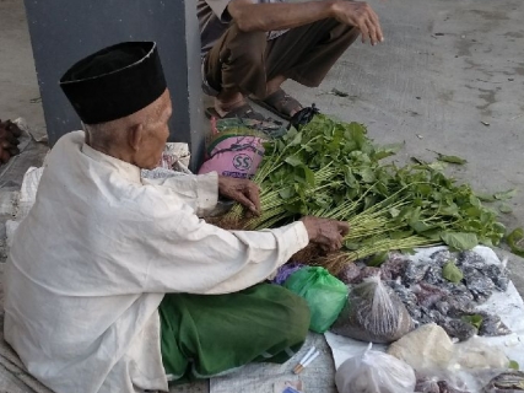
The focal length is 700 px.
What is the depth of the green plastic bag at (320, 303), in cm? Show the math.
Endpoints: (287, 278), (338, 317)
Real size: about 24.8 cm
Size in the image = sqrt((338 - 287)^2 + (317 - 278)^2) = 64 px
Distance = focal length * real size / size in the image = 700 * 24.8 / 64 = 271.2 cm
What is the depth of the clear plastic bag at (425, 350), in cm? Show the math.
Endpoints: (387, 349), (454, 349)
Real size: about 24.4 cm
Size in the image = 454 - 387 = 67 px
Distance = focal length * real size / size in the image = 700 * 24.4 / 67 = 254.9 cm
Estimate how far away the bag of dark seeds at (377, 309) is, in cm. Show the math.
Endpoints: (332, 326), (413, 325)
Real size: about 30.6 cm
Size in the image = sqrt((413 - 332)^2 + (326 - 325)^2) = 81 px
Distance = focal length * real size / size in the image = 700 * 30.6 / 81 = 264.4 cm
